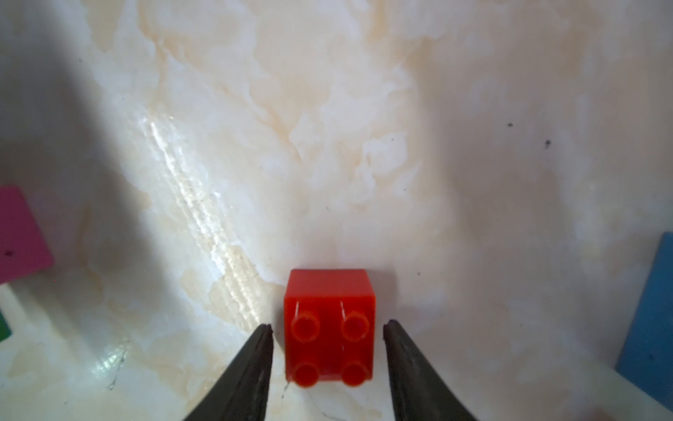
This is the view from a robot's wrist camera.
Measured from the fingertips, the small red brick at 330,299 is 2.5 cm away.
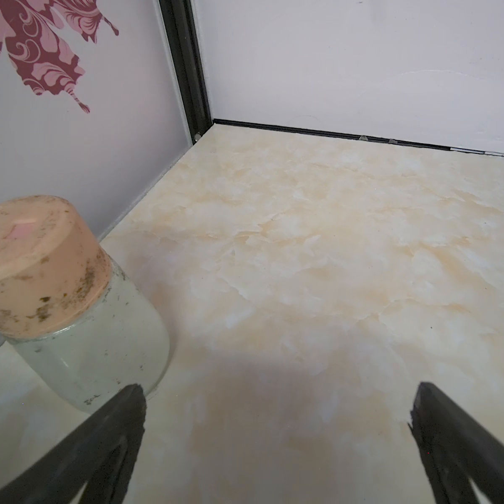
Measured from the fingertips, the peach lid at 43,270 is 9.9 cm away.
